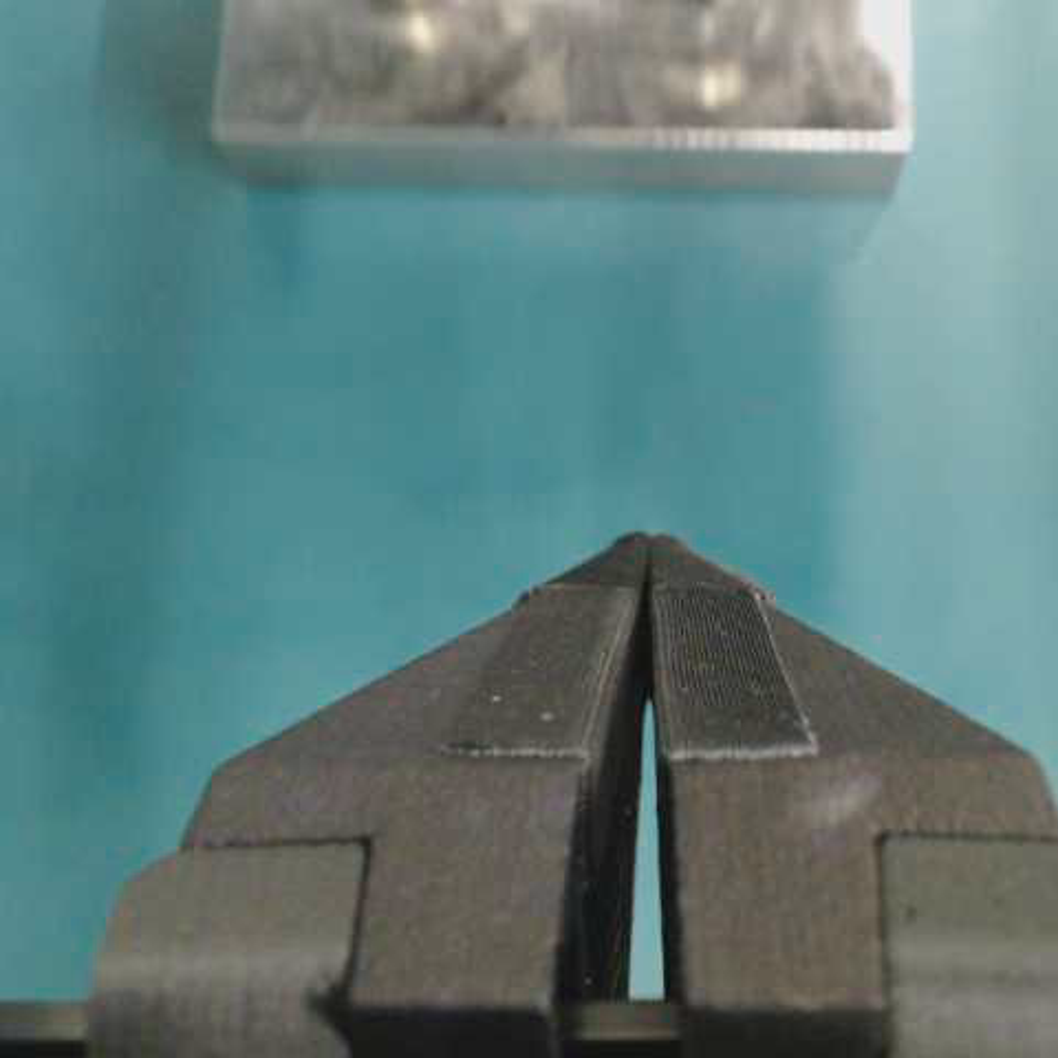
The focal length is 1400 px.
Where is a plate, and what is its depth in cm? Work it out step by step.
Position in the image: (565, 153)
Edges: (212, 96), (911, 96)
Apparent span = 911 - 212 = 699 px
Actual span ~ 15.2 cm
Depth = focal length * actual span / apparent span = 1400 * 15.2 / 699 = 30.4 cm
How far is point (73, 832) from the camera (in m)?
0.291
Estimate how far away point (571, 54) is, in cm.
30.7
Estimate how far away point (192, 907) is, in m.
0.073
